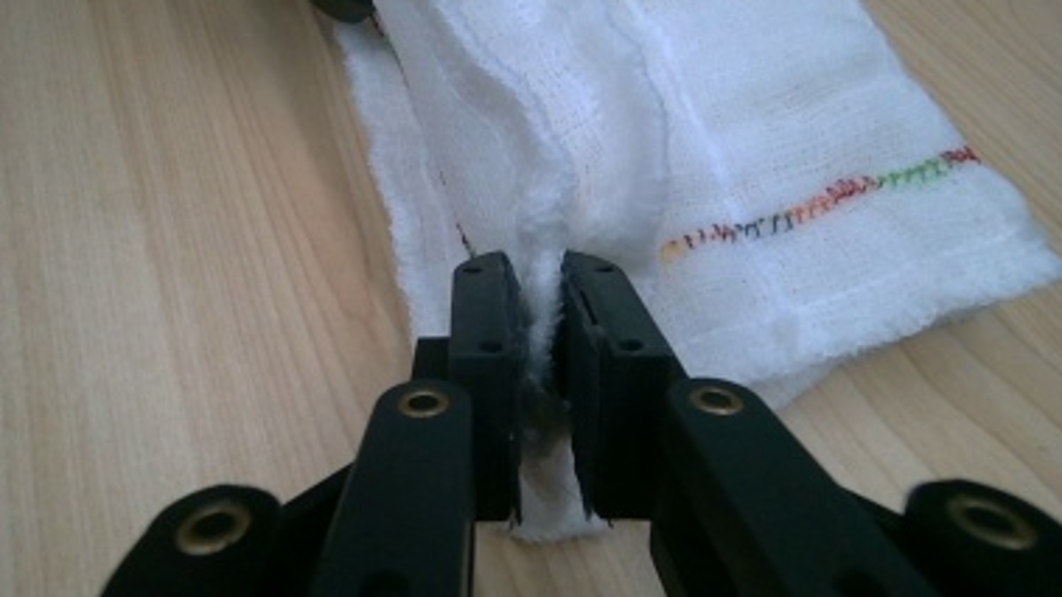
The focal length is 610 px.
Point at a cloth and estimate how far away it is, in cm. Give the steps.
Pixel: (760, 105)
Edge pixels: (374, 166), (987, 166)
Span in pixels = 987 - 374 = 613 px
True span ≈ 13.1 cm
Distance = focal length * true span / span in pixels = 610 * 13.1 / 613 = 13.0 cm
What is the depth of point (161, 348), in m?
0.125
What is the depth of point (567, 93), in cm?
11.0
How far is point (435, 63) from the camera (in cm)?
10.5
